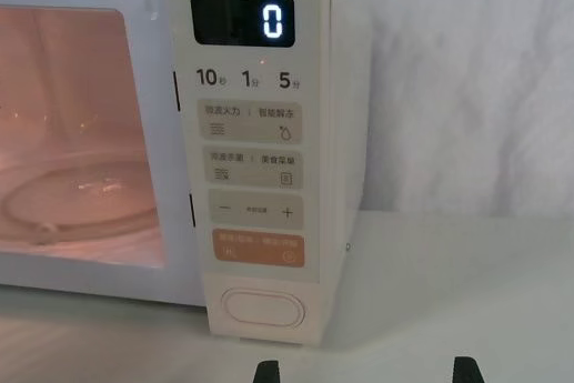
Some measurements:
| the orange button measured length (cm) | 5.7 |
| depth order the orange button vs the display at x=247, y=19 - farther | orange button |
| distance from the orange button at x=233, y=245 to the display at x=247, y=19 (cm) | 13.1 |
